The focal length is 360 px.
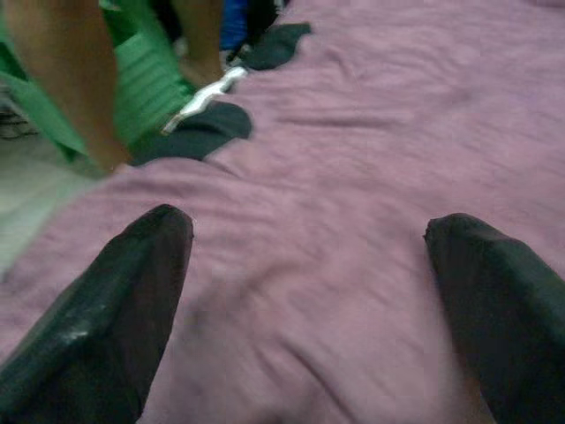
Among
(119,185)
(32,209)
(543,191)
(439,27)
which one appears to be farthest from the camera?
(32,209)

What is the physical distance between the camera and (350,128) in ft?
0.730

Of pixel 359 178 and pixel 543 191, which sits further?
pixel 359 178

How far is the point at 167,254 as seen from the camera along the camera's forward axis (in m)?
0.081

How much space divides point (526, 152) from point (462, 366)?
0.087 meters

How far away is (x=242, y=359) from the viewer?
0.314 feet

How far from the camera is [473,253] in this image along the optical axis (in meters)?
0.078

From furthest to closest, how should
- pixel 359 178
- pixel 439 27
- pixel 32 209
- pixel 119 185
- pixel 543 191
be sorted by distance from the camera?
pixel 32 209 > pixel 439 27 > pixel 119 185 > pixel 359 178 > pixel 543 191

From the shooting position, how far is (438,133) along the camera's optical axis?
150 mm

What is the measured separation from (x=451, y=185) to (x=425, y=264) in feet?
0.127

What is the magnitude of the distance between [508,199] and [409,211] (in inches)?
1.22

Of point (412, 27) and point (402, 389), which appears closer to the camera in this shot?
point (402, 389)

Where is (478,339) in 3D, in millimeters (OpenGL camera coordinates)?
(43, -29, -78)

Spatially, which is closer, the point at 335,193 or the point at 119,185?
the point at 335,193

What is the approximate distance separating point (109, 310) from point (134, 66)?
2.942 feet

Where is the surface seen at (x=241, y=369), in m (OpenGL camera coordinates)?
(-0.011, -0.043, -0.094)

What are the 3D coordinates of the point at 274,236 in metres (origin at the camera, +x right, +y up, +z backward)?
(-0.003, -0.010, -0.128)

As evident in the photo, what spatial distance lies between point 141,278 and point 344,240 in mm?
68

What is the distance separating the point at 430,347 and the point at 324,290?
3.1cm

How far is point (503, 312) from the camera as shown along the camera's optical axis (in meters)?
0.068

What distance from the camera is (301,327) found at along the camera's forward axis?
99 mm

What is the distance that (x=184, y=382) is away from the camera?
0.095 metres

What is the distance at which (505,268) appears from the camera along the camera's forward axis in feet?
0.225
